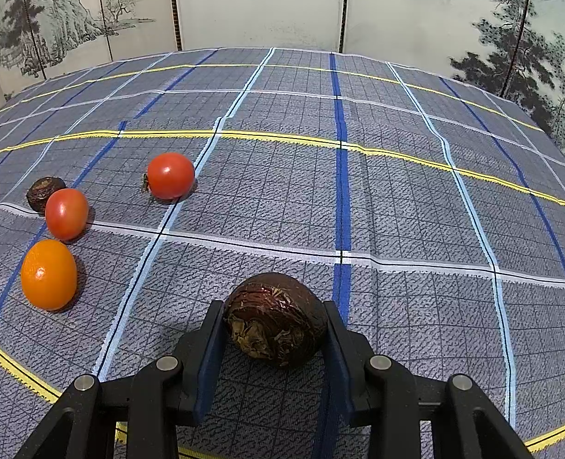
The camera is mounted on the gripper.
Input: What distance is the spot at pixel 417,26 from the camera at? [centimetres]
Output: about 55.0 centimetres
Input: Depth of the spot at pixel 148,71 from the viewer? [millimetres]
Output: about 375 millimetres
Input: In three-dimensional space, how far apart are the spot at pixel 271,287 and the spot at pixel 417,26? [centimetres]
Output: about 81.3 centimetres
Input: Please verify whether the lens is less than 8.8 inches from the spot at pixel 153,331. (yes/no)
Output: yes
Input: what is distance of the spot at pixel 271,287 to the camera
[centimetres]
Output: about 9.6 centimetres
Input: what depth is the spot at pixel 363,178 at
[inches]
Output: about 7.5 inches
